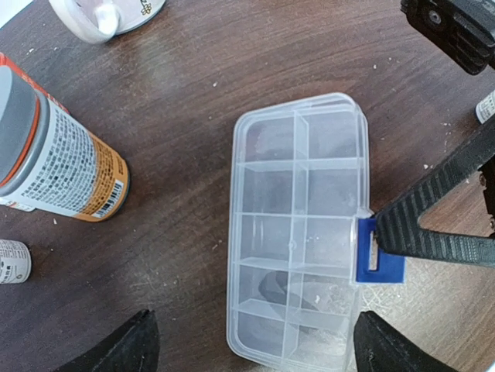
If you cropped inward from the right edge of this photo, which would be cut off first, the blue latch near [390, 266] or the mug near [88, 25]? The blue latch
If they were exactly equal in size, which would fill less of the frame: the blue latch near [390, 266] or the mug near [88, 25]? The mug
If a vertical line is drawn on the image halfway between the blue latch near [390, 266] and the mug near [88, 25], is the mug near [88, 25] to its right or left? Left
